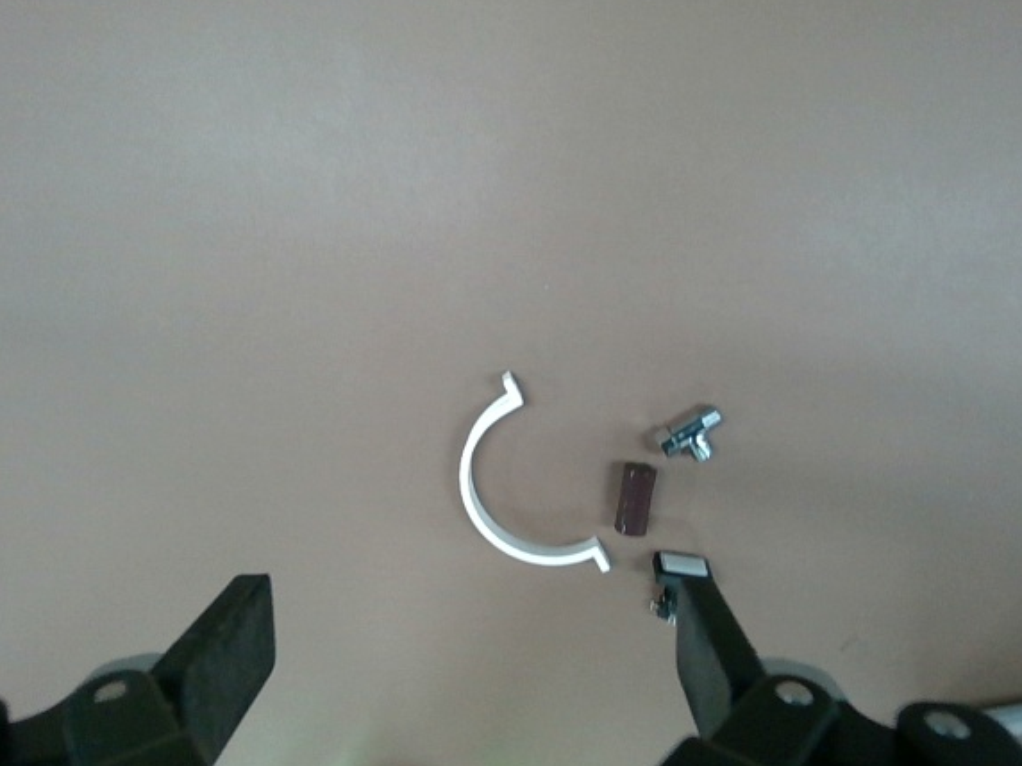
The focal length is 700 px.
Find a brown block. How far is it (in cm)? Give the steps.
Position in the image: (635, 493)
Opposite edges: (628, 536), (641, 462)
Size in the image = sqrt((641 - 628)^2 + (536 - 462)^2) = 75 px
Real size ≈ 6.7 cm
Depth = focal length * real size / size in the image = 700 * 6.7 / 75 = 62.5 cm
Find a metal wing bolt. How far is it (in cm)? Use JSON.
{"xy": [690, 432], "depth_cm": 60.4}
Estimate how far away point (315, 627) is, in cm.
67.4
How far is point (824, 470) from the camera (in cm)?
62.3
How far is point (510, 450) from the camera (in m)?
0.635
